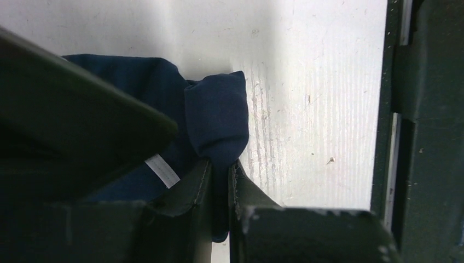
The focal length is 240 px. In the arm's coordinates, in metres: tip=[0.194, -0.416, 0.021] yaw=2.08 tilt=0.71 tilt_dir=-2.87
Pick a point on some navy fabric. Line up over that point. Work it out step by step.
Navy fabric: pixel (205, 103)
Going straight down, the gripper lands at: (220, 156)
Offset right in the picture ≈ -0.011 m
Offset up in the picture ≈ 0.037 m
Picture right, in the arm's axes = (cos(yaw), sin(yaw)) = (cos(2.08), sin(2.08)) = (-0.487, 0.873)
Picture up, in the arm's axes = (-sin(yaw), cos(yaw)) = (-0.873, -0.487)
Move = offset right × picture right + offset up × picture up = -0.011 × (-0.487, 0.873) + 0.037 × (-0.873, -0.487) = (-0.027, -0.028) m
New position = tip + move = (0.194, -0.416) + (-0.027, -0.028) = (0.167, -0.444) m
Distance to move = √((-0.027)² + (-0.028)²) = 0.039 m
Already lined up (within 0.02 m)? 0.039 ≥ 0.02, so no
